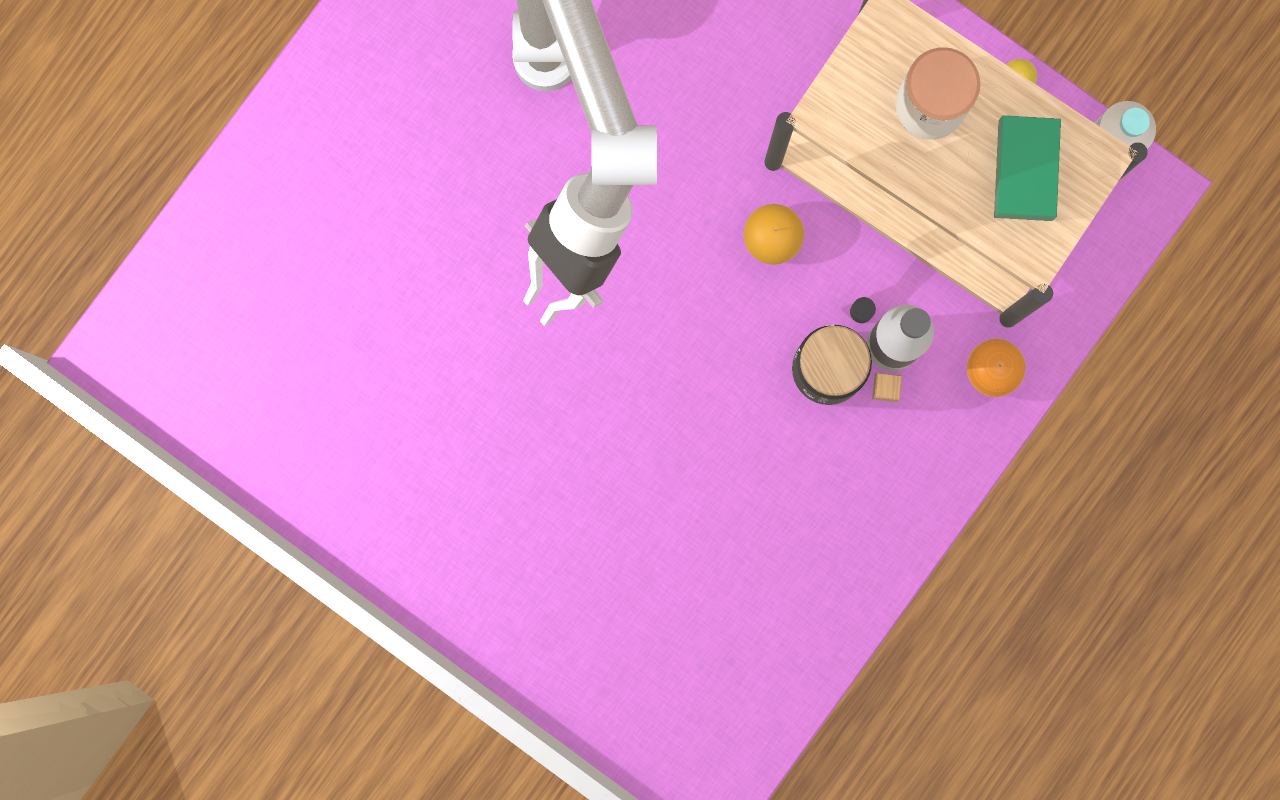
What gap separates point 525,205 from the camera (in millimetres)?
2675

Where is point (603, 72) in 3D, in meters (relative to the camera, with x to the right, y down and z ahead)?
(-0.034, -0.306, 2.186)

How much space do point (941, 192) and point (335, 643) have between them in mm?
1222

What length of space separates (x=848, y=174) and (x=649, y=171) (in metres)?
0.525

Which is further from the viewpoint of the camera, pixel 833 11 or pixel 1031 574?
pixel 1031 574

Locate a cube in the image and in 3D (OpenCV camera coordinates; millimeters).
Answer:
(887, 387), at (278, -14, 2629)

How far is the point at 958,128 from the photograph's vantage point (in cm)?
244.4

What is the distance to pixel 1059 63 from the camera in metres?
3.305

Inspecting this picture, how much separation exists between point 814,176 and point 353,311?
547mm

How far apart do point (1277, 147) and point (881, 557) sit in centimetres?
105.0

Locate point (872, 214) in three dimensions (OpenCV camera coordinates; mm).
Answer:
(264, -211, 2656)

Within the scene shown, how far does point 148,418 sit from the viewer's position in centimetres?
265.6

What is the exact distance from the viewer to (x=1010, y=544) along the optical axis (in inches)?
128.00

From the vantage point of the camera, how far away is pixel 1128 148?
2.442 metres

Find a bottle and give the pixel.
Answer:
(900,337)

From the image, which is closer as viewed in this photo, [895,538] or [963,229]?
[963,229]

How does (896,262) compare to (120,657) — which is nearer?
(896,262)

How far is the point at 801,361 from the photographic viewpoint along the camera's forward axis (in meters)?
2.558

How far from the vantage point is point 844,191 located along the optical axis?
265.8cm
